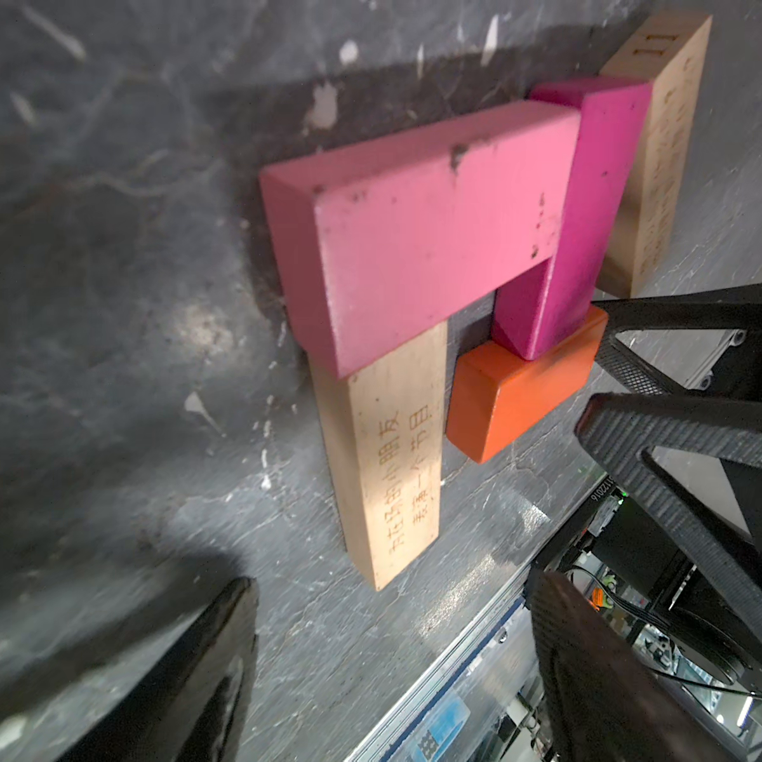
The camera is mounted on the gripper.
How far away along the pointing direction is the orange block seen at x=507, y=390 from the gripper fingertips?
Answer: about 1.4 inches
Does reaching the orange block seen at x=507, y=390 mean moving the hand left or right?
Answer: right
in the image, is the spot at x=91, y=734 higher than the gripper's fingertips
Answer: no
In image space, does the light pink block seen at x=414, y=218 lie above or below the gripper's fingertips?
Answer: above
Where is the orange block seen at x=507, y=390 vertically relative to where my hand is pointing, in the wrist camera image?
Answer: 1.2 inches up
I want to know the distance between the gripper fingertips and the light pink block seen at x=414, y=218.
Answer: about 3.1 inches
